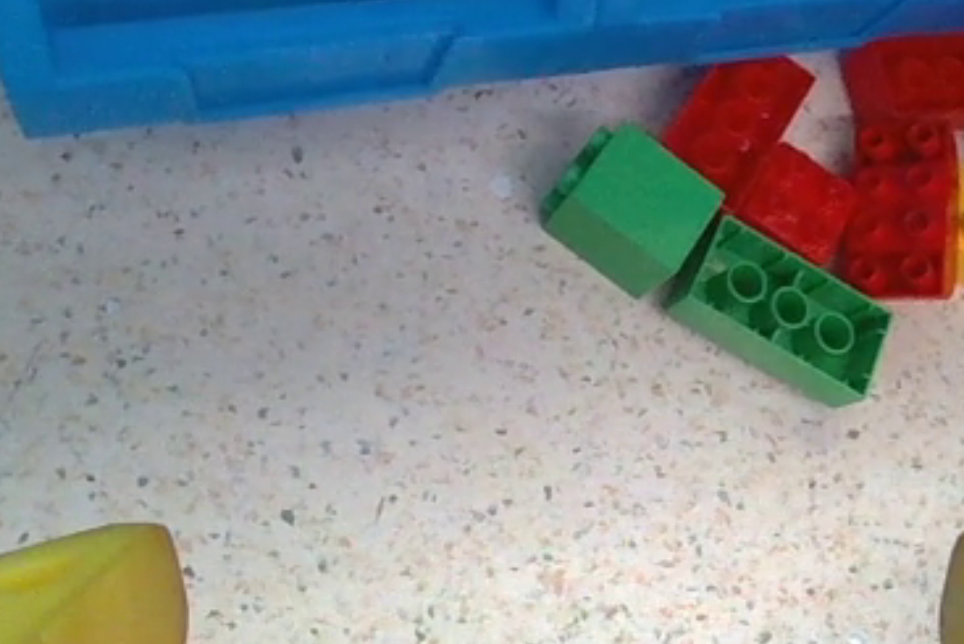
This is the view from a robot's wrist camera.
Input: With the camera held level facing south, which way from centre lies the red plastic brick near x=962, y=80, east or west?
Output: West.
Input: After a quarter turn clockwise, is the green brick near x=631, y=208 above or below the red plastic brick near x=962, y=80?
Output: Above.
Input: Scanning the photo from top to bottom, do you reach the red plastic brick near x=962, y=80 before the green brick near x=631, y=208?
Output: Yes.
